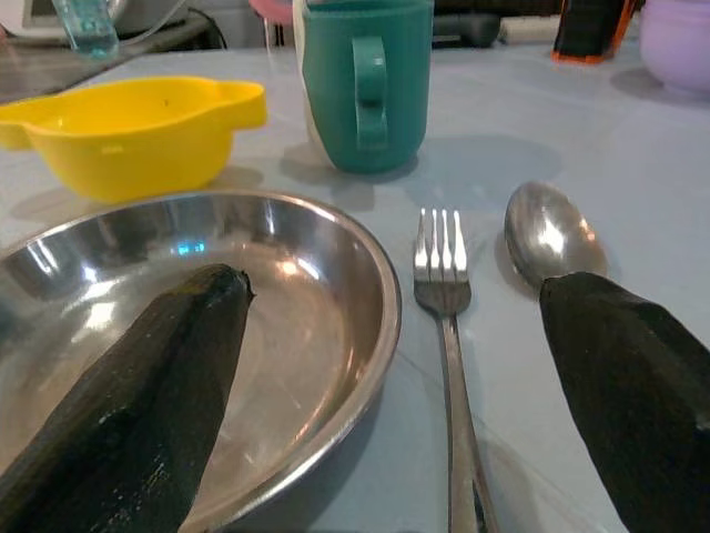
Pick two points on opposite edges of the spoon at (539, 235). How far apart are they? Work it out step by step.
Physical size ≈ 3.4 cm
Opposite edges: (507, 244), (587, 222)
Size in the image = √((587 − 507)² + (244 − 222)²) = 83 px
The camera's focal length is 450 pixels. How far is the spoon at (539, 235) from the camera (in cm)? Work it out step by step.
Depth = focal length × physical size / size in the image = 450 × 3.4 / 83 = 18.4 cm
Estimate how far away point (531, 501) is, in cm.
11.7
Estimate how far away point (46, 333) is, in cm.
16.9
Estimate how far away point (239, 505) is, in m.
0.087
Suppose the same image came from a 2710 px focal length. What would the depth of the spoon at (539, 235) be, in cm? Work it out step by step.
Depth = focal length × physical size / size in the image = 2710 × 3.4 / 83 = 111.0 cm
